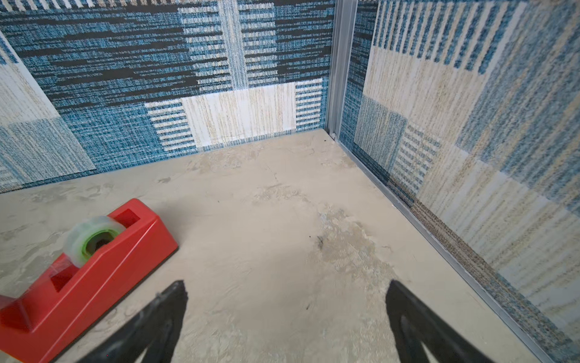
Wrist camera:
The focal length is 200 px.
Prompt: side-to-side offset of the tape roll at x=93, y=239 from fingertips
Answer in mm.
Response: Something like 204 millimetres to the left.

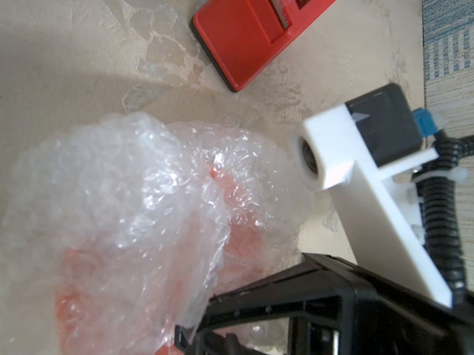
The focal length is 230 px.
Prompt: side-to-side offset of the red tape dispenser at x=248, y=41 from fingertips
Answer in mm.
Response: Something like 22 millimetres to the right.

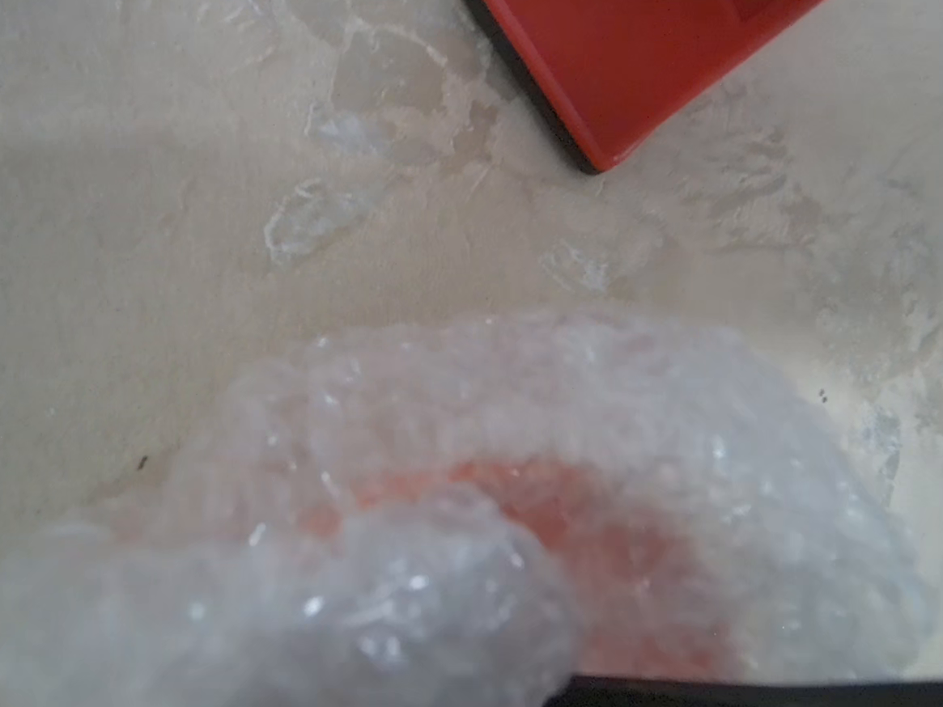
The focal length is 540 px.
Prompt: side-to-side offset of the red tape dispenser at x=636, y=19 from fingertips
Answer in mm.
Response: Something like 51 millimetres to the right.

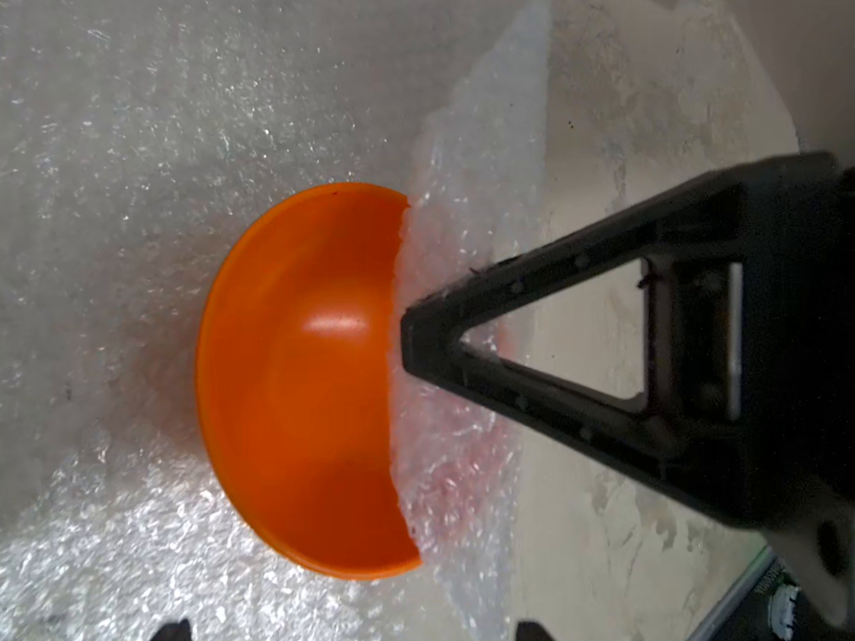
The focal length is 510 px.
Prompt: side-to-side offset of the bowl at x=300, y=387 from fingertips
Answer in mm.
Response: Something like 21 millimetres to the left.

